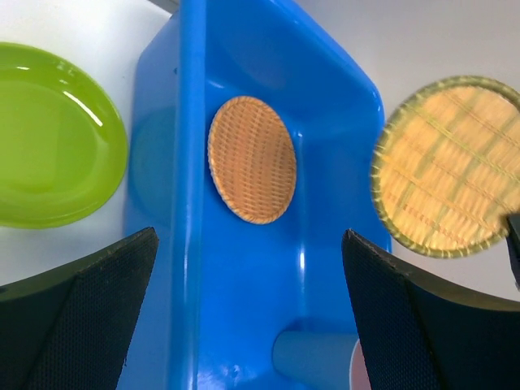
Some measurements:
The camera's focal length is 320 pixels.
If this photo were printed and then turned round through a full circle, which side would the woven bamboo plate at x=447, y=162 be on, left or right? right
Would a gripper entering from the left border of the photo reach the woven bamboo plate at x=447, y=162 sooner than one entering from the right border? no
